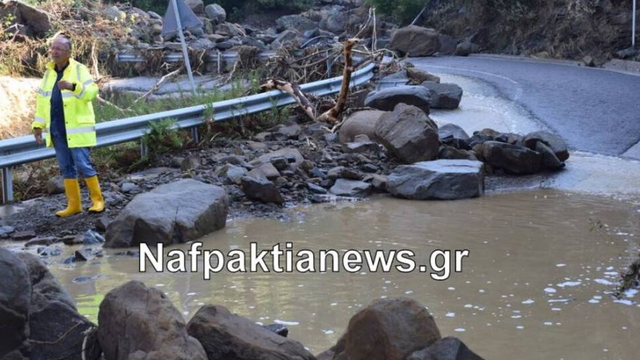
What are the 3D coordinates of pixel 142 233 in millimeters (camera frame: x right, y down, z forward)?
(-1523, 459, 8056)

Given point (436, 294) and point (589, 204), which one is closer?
point (436, 294)

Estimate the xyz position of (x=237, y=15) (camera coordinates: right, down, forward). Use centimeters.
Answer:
(-439, -878, 4988)

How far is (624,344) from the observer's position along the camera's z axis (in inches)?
211

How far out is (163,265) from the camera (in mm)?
7501

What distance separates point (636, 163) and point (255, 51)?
11.6m

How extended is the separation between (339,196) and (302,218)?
111cm

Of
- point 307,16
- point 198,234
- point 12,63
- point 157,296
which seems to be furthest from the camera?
point 307,16

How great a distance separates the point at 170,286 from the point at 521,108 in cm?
947

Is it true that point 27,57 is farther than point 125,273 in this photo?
Yes

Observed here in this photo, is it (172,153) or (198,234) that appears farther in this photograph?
(172,153)

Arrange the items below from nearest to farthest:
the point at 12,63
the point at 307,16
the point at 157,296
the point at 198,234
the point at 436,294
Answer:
the point at 157,296
the point at 436,294
the point at 198,234
the point at 12,63
the point at 307,16

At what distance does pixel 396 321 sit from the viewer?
4.53 meters

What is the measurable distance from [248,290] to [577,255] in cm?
273

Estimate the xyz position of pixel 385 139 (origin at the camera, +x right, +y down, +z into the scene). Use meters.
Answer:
(0.81, -0.49, 11.39)

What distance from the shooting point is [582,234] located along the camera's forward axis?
8.23m

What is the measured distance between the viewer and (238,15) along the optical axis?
49.8 meters

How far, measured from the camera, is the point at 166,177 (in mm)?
10616

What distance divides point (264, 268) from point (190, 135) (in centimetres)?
513

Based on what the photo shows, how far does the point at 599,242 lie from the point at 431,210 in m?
2.02

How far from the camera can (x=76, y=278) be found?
7148 millimetres

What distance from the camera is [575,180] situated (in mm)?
10686

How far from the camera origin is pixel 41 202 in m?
9.70
